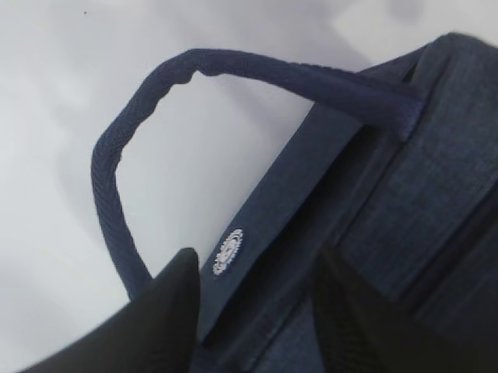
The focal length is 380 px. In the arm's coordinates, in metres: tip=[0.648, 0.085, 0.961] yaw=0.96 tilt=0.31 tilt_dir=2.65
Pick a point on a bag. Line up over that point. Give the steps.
Bag: pixel (362, 192)
Going straight down, the gripper lands at: (262, 202)
Error right in the image ~ 0.035 m
Error up in the image ~ 0.029 m
Image right, in the arm's axes = (cos(yaw), sin(yaw)) = (cos(0.96), sin(0.96)) = (0.574, 0.819)
Image up, in the arm's axes = (-sin(yaw), cos(yaw)) = (-0.819, 0.574)
Move = error right * image right + error up * image up = 0.035 * (0.574, 0.819) + 0.029 * (-0.819, 0.574) = (-0.004, 0.045) m
Goal = tip + move = (0.648, 0.085) + (-0.004, 0.045) = (0.644, 0.130) m
Length of the move = sqrt((-0.004)**2 + 0.045**2) = 0.045 m
Lined up before the move (within 0.02 m)? 0.045 >= 0.02, so no
